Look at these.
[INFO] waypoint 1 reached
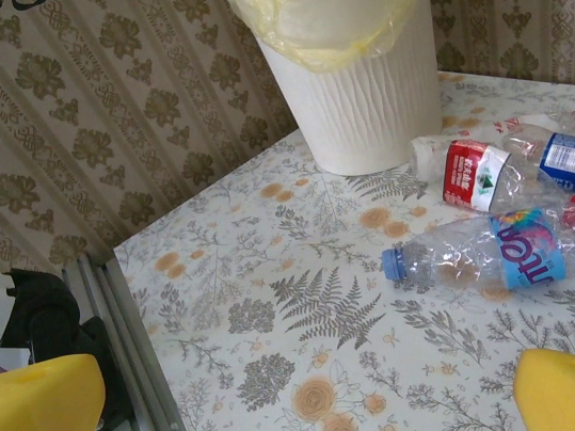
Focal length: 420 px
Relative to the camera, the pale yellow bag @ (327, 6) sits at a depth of 45.4 cm.
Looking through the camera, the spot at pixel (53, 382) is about 7.9 cm away.
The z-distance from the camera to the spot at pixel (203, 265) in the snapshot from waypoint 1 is 61.4 cm.
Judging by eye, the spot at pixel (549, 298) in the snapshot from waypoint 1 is 36.7 cm from the camera.
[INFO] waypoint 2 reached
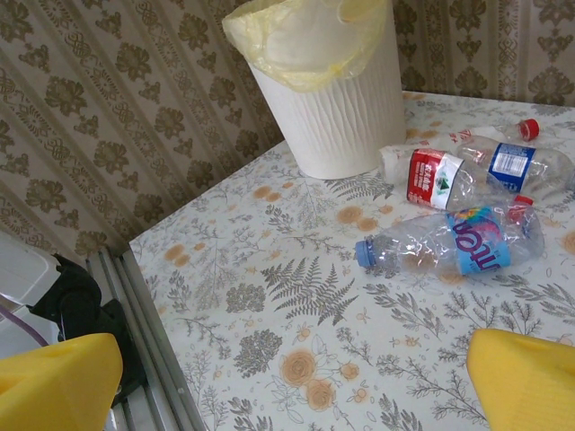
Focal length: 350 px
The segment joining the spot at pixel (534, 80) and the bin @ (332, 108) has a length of 36.6 cm.
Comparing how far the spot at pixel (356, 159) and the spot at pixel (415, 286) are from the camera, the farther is the spot at pixel (356, 159).
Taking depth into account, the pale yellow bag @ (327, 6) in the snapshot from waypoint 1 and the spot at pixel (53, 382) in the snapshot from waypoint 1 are 46.5 cm apart.
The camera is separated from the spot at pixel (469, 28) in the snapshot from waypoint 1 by 71.6 cm.
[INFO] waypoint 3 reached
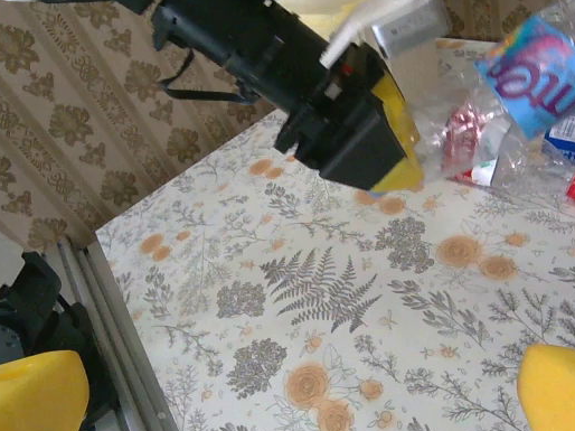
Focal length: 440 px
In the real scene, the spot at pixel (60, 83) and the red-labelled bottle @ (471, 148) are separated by 61.8 cm, point to point.
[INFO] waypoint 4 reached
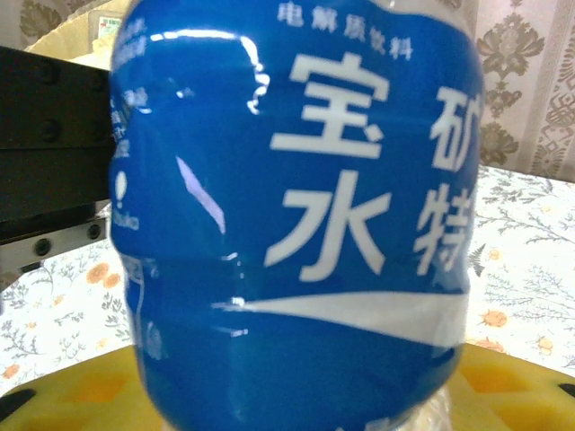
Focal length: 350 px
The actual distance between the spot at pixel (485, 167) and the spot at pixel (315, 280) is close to 52.9 cm.
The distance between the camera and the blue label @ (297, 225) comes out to 5.3 cm.
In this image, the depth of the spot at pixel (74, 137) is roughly 10.1 cm.
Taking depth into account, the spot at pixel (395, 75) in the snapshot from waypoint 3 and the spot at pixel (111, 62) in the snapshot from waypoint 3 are 46.8 cm apart.
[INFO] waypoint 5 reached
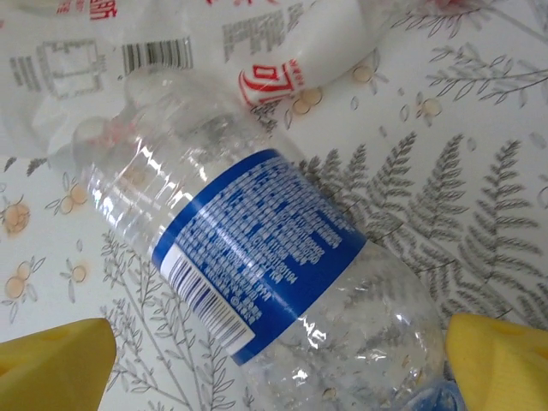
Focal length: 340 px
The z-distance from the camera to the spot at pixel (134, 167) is 10.1 cm.
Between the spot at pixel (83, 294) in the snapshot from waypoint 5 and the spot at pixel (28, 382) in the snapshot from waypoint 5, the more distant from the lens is the spot at pixel (83, 294) in the snapshot from waypoint 5.
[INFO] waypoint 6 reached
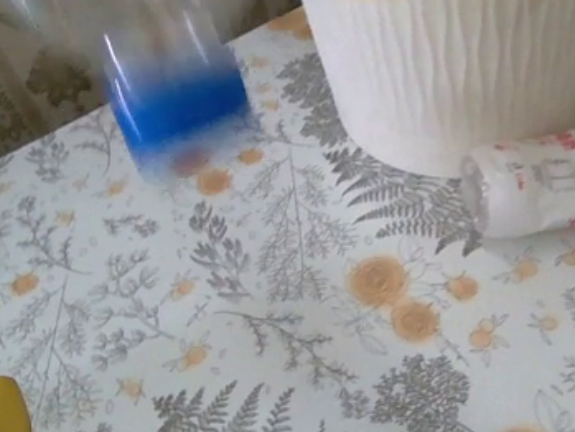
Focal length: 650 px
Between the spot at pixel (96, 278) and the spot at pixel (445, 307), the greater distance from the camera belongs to the spot at pixel (96, 278).
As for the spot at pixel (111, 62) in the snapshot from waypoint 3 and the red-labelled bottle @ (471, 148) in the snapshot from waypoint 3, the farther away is the spot at pixel (111, 62) in the snapshot from waypoint 3.
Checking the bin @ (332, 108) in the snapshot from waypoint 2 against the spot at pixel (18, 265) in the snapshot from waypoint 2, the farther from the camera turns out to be the bin @ (332, 108) in the snapshot from waypoint 2.
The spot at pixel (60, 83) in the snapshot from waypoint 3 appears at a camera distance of 68.9 cm.
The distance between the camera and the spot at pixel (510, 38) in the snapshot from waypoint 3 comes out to 28.5 cm.
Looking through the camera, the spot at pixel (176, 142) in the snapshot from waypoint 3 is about 82.6 cm away.
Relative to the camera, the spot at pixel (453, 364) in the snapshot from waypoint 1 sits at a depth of 35.7 cm.
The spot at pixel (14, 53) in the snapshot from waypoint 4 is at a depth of 8.1 cm.
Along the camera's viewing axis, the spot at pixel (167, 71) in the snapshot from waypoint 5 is 14.3 cm out.
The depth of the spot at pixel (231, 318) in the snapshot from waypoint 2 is 47.4 cm.
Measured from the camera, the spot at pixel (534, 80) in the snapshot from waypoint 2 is 59.4 cm away.
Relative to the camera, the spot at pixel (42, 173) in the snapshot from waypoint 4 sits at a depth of 9.6 cm.
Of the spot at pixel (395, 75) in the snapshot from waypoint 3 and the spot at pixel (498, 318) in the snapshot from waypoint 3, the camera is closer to the spot at pixel (498, 318) in the snapshot from waypoint 3.
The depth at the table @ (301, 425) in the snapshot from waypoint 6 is 38.6 cm.
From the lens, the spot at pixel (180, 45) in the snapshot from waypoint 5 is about 14.9 cm away.
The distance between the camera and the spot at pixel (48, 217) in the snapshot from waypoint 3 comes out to 75.3 cm.
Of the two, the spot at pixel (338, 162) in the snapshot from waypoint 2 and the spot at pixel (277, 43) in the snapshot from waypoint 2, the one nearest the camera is the spot at pixel (277, 43) in the snapshot from waypoint 2.
